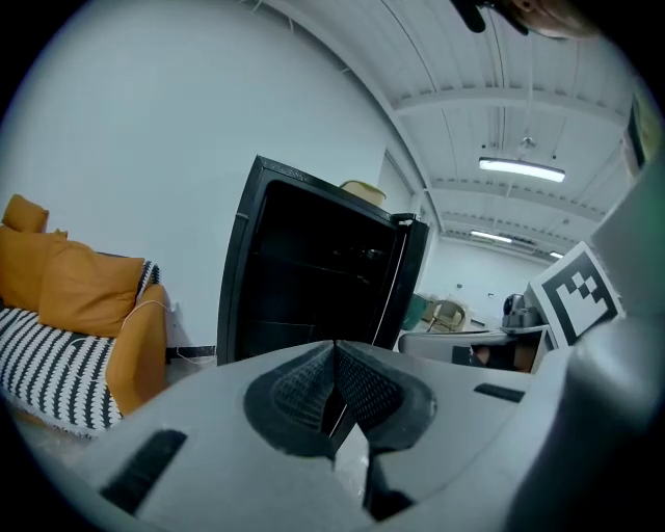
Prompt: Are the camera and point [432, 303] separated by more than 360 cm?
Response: no

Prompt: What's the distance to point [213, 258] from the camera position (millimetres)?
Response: 744 mm

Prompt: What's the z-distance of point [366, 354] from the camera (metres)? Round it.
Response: 0.08 m

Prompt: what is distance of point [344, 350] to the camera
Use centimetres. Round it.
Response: 9 cm

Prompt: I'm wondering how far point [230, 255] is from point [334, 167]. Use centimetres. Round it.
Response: 123 cm

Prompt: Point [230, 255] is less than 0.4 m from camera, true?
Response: yes

